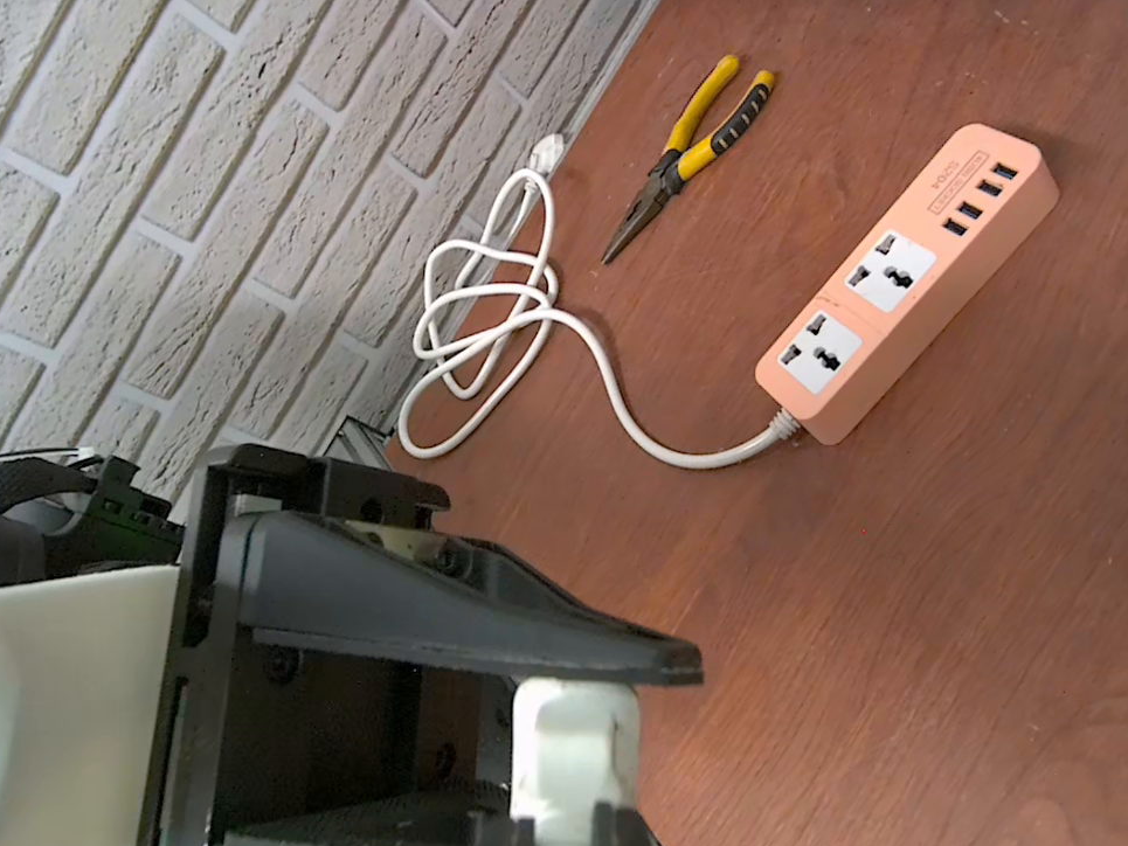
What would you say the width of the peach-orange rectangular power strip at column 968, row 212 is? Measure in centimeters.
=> 5.5cm.
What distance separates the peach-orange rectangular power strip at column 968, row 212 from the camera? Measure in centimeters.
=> 37.8cm.
